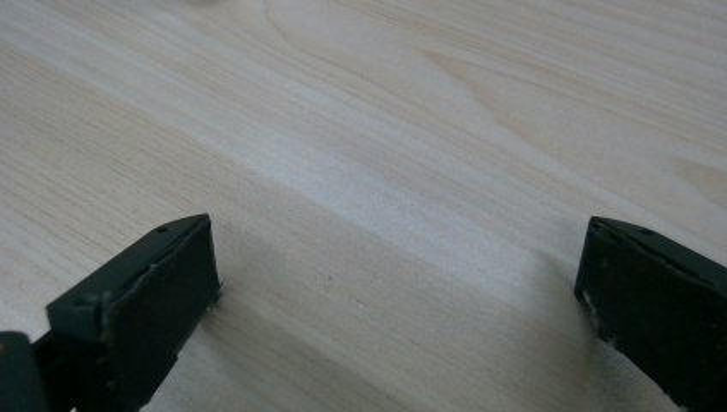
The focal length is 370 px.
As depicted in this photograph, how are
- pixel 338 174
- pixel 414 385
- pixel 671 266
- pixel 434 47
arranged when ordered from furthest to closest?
pixel 434 47 → pixel 338 174 → pixel 414 385 → pixel 671 266

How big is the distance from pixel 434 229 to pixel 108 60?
130mm

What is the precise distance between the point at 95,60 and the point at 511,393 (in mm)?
171

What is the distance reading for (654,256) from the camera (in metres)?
0.07

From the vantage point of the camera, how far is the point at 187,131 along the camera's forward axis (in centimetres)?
12.1

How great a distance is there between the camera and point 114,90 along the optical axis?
0.422ft

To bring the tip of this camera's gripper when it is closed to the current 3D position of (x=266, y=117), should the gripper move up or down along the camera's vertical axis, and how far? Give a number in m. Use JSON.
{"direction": "up", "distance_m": 0.036}

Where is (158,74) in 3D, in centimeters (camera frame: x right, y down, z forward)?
(-7.2, -4.6, 13.1)

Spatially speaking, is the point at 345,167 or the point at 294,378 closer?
the point at 294,378

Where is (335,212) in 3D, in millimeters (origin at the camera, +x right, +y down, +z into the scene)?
(-8, 2, 108)

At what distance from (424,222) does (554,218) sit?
0.123 feet

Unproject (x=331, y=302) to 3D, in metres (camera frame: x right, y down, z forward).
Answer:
(-0.008, 0.025, 0.097)

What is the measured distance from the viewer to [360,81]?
12.9 cm

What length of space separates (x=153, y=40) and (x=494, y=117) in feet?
0.42

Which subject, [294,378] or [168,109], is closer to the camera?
[294,378]

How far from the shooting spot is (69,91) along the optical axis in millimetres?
128

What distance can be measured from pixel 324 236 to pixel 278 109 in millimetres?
48

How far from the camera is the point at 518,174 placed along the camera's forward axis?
4.46 inches

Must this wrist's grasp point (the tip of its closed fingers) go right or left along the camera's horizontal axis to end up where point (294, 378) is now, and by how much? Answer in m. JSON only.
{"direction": "left", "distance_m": 0.025}

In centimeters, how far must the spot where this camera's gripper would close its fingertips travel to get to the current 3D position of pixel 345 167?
2.3

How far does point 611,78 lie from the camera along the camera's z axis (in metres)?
0.13

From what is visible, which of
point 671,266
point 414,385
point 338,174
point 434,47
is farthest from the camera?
point 434,47

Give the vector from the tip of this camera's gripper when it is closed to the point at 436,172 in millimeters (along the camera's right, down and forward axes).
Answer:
(14, -17, 1)

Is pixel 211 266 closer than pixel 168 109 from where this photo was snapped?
Yes

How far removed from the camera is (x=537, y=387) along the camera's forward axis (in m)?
0.09

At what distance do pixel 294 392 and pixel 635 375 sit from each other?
0.08m

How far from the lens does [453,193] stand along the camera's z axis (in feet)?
0.36
